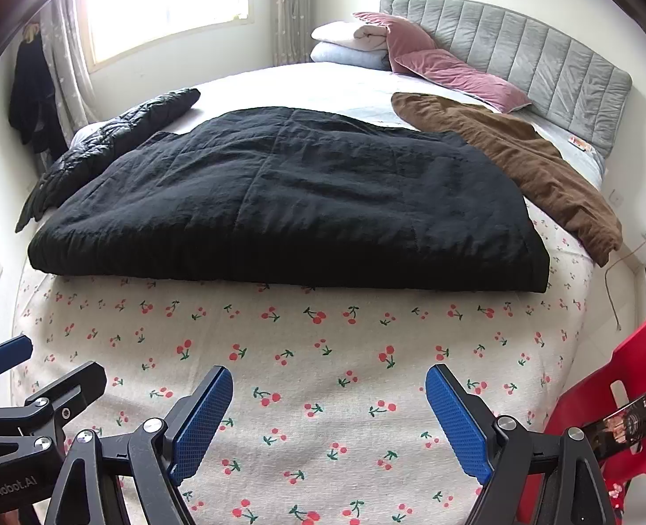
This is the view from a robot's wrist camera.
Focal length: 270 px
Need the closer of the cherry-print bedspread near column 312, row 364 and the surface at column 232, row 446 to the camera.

The surface at column 232, row 446

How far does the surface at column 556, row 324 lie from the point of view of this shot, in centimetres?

18.8 centimetres

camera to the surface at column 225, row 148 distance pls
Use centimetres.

28.9 centimetres

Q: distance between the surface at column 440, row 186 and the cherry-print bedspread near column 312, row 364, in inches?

8.5 inches

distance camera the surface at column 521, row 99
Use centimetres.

85.1 centimetres

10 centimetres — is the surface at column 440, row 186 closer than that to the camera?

No

